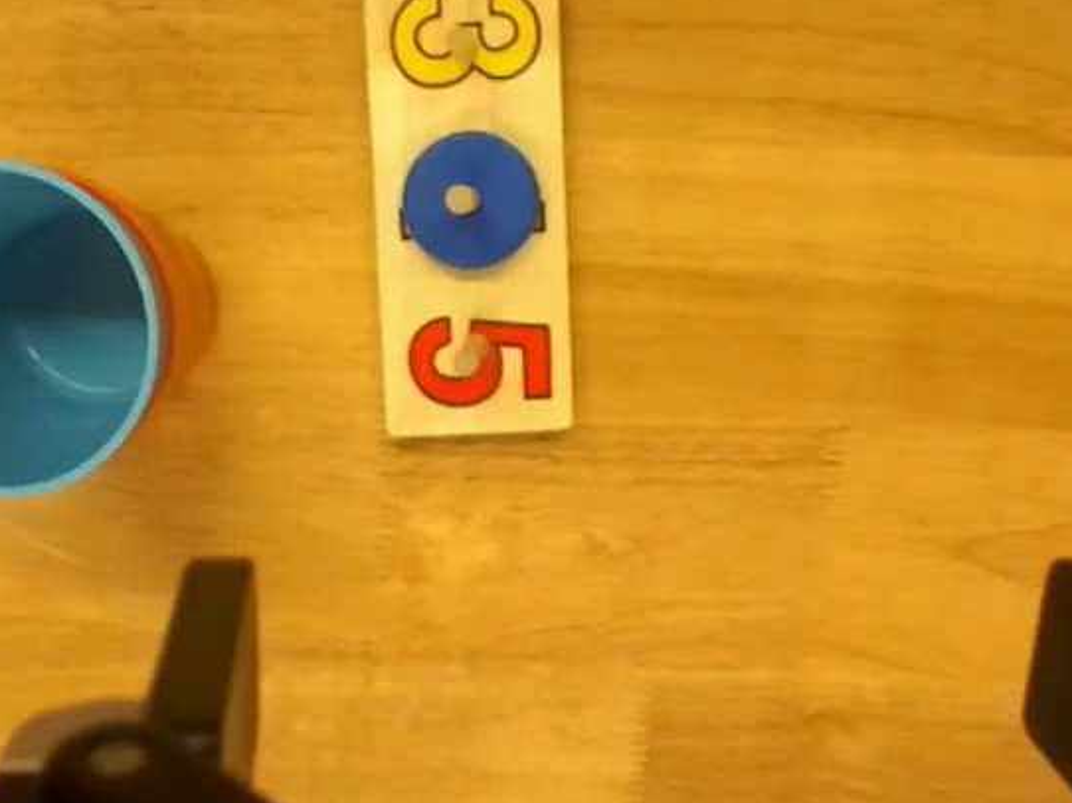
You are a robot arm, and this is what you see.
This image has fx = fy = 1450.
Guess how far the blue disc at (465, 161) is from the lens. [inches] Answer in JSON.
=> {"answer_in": 15.9}
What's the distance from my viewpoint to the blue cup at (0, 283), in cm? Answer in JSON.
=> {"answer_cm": 41.6}
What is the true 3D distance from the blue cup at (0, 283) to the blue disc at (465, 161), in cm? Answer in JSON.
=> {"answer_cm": 13.7}
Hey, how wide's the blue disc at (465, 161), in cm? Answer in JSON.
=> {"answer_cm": 3.8}
